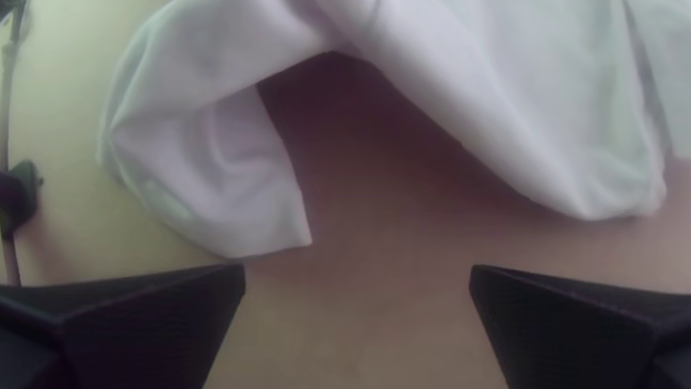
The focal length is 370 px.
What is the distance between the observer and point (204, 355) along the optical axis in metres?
0.083

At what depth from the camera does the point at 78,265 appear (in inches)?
7.08

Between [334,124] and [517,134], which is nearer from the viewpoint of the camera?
[517,134]

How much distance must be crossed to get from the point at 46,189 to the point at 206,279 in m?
0.205

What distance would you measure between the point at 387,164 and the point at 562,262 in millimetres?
108

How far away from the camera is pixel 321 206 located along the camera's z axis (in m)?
0.181

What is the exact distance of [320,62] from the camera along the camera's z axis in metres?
0.199

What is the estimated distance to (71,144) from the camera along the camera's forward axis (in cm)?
19.8

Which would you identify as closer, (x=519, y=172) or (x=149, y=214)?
(x=519, y=172)

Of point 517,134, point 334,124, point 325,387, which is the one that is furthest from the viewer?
point 334,124

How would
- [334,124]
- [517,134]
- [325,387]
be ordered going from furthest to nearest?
1. [334,124]
2. [325,387]
3. [517,134]

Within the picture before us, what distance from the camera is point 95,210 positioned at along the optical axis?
0.613 ft

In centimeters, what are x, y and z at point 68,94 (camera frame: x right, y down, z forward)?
(-20.7, -7.1, 20.7)

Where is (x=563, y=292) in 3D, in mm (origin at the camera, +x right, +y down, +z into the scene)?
(43, 20, 62)

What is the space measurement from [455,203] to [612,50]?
160 millimetres

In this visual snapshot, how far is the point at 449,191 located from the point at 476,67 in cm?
7.0

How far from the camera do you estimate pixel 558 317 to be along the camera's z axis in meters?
0.063

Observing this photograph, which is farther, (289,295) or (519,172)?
(289,295)

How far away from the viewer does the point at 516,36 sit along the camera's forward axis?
189 mm

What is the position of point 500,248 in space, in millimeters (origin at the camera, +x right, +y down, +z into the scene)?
(78, 28, 172)

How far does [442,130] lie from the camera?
18.7cm

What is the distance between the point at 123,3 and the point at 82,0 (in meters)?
0.063

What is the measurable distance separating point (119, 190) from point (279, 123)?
4.16 inches
